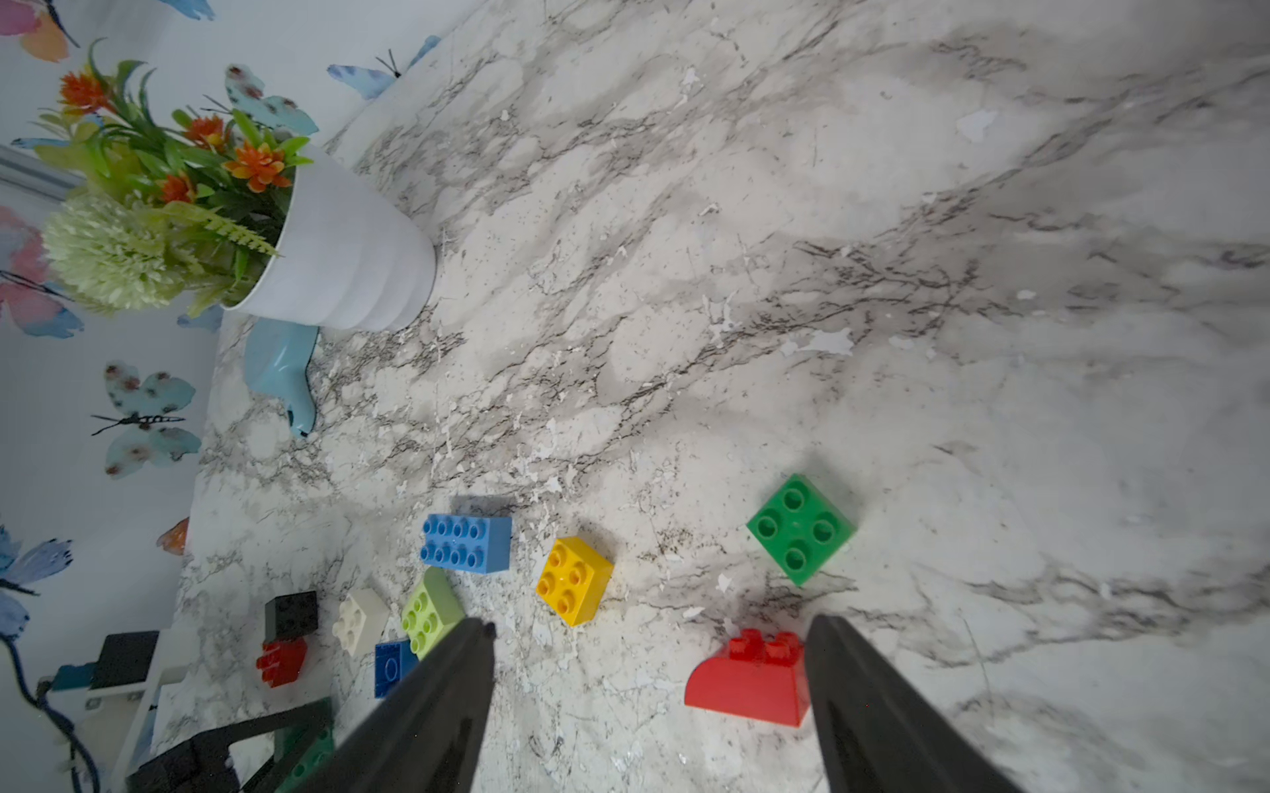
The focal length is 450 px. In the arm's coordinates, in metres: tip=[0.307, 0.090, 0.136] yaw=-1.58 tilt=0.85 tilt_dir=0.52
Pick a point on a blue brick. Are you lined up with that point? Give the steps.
Blue brick: pixel (465, 543)
Where the gripper would land if it went straight down: (784, 576)
Offset right in the picture ~ -0.199 m
Offset up in the picture ~ 0.006 m
Picture right, in the arm's axes = (cos(yaw), sin(yaw)) = (cos(-1.58), sin(-1.58)) = (-0.009, -1.000)
Picture up, in the arm's axes = (-sin(yaw), cos(yaw)) = (1.000, -0.009)
Move = offset right * picture right + offset up * picture up = -0.199 * (-0.009, -1.000) + 0.006 * (1.000, -0.009) = (0.008, 0.199) m
Target = tip + move = (0.307, 0.090) + (0.008, 0.199) = (0.315, 0.289) m
Length of the move = sqrt(0.008**2 + 0.199**2) = 0.199 m
Lined up (within 0.02 m)? 0.199 >= 0.02, so no
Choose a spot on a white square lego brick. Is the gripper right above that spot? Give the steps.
White square lego brick: pixel (364, 612)
Where the gripper would land if it went straight down: (784, 576)
Offset right in the picture ~ -0.314 m
Offset up in the picture ~ -0.046 m
Picture right, in the arm's axes = (cos(yaw), sin(yaw)) = (cos(-1.58), sin(-1.58)) = (-0.009, -1.000)
Picture up, in the arm's axes = (-sin(yaw), cos(yaw)) = (1.000, -0.009)
Move = offset right * picture right + offset up * picture up = -0.314 * (-0.009, -1.000) + (-0.046) * (1.000, -0.009) = (-0.043, 0.314) m
Target = tip + move = (0.307, 0.090) + (-0.043, 0.314) = (0.264, 0.404) m
Length of the move = sqrt((-0.043)**2 + 0.314**2) = 0.317 m
Lined up (within 0.02 m)? 0.317 >= 0.02, so no
